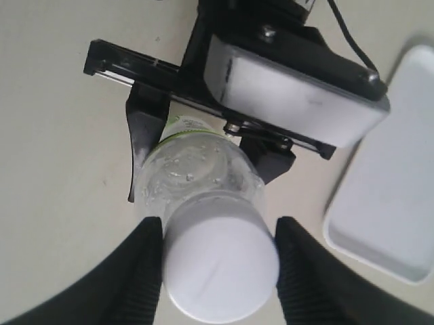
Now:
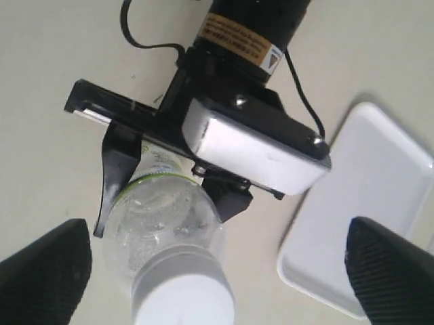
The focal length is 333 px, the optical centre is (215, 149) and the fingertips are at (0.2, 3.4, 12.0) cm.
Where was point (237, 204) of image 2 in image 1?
[278, 165]
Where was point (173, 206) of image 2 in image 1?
[205, 160]
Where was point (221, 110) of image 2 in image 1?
[245, 45]
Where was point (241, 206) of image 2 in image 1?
[283, 167]
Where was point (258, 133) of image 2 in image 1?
[294, 71]
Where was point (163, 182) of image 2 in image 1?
[192, 138]
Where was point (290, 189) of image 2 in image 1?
[339, 140]
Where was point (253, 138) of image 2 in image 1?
[289, 78]
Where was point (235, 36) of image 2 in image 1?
out of view
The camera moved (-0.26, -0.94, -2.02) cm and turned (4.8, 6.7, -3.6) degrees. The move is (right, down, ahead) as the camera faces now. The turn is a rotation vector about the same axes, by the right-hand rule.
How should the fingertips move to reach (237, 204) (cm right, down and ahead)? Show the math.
Match in image 1: (278, 165)
Lens distortion: small
With the camera's turn undone = (278, 165) rotated by (-4.8, -6.7, 3.6) degrees = (237, 195)
Disparity in y = 195 - 204 = -9 px, too small to triangulate
Estimated depth ≈ 23.4 cm
Right of the camera = (x - centre x) · depth / focal length = (237 - 215) · 23.4 / 333 = 1.5 cm
Down from the camera = (y - centre y) · depth / focal length = (204 - 149) · 23.4 / 333 = 3.9 cm
Offset = (right, down, depth) - fingertips = (1.5, 3.9, 23.4) - (0.2, 3.4, 12.0) = (1.3, 0.5, 11.4) cm
Would the fingertips close on that exact spot? no
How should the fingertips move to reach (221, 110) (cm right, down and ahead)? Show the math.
Match in image 1: (245, 45)
Lens distortion: small
With the camera's turn undone = (245, 45) rotated by (-4.8, -6.7, 3.6) degrees = (211, 76)
Disparity in y = 76 - 110 = -34 px
Pixels from centre = 76 - 149 = -73 px
Depth = (focal length · move down - pixels from centre · move ahead) / disparity = (333 · (-0.94) - (-73) · (-2.02)) / (-34) = (-313.02 - 147.46) / (-34) = -460.48 / (-34) = 13.5 cm
Right of the camera = (x - centre x) · depth / focal length = (221 - 215) · 13.5 / 333 = 0.2 cm
Down from the camera = (y - centre y) · depth / focal length = (110 - 149) · 13.5 / 333 = -1.6 cm
Offset = (right, down, depth) - fingertips = (0.2, -1.6, 13.5) - (0.2, 3.4, 12.0) = (0.0, -5.0, 1.5) cm
Would the fingertips close on that exact spot? no
